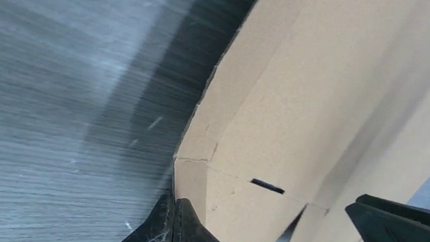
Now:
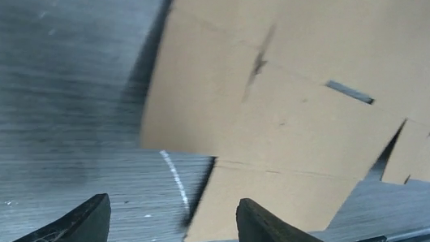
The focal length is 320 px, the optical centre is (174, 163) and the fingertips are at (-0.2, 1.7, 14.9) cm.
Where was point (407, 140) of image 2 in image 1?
[308, 219]
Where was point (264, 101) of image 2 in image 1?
[203, 193]
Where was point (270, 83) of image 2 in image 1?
[209, 181]
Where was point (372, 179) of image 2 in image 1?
out of view
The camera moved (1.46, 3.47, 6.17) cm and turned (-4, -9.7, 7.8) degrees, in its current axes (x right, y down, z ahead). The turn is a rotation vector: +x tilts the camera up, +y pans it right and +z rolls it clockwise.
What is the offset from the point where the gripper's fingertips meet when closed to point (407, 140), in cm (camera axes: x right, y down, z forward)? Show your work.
In image 1: (308, 219)
Lens distortion: small
With the camera's turn undone = (308, 219) rotated by (4, 9.7, -7.8) degrees = (381, 176)
Parallax in y = 176 - 140 = 36 px
Pixels from centre = 176 - 163 = 13 px
Depth = (focal length * move down - pixels from centre * move ahead) / parallax = (320 * 3.47 - 13 * 6.17) / 36 = (1110.4 - 80.21) / 36 = 1030.19 / 36 = 28.6 cm
Right of the camera ≈ 21.2 cm
Down from the camera ≈ -2.0 cm
Offset = (right, down, depth) - fingertips = (21.2, -2.0, 28.6) - (-0.2, 1.7, 14.9) = (21.4, -3.7, 13.7) cm
If I closed now, would that point be between the fingertips? no
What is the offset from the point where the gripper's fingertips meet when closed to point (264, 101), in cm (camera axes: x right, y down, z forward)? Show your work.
In image 1: (203, 193)
Lens distortion: small
With the camera's turn undone = (203, 193) rotated by (4, 9.7, -7.8) degrees = (261, 163)
Parallax in y = 163 - 101 = 62 px
Pixels from centre = 163 - 163 = 0 px
Depth = (focal length * move down - pixels from centre * move ahead) / parallax = (320 * 3.47 - 0 * 6.17) / 62 = (1110.4 - 0) / 62 = 1110.4 / 62 = 17.9 cm
Right of the camera = (x - centre x) * depth / focal length = (264 - 174) * 17.9 / 320 = 5.0 cm
Down from the camera = (y - centre y) * depth / focal length = (101 - 163) * 17.9 / 320 = -3.5 cm
Offset = (right, down, depth) - fingertips = (5.0, -3.5, 17.9) - (-0.2, 1.7, 14.9) = (5.2, -5.2, 3.0) cm
If I closed now, would that point be between the fingertips? no
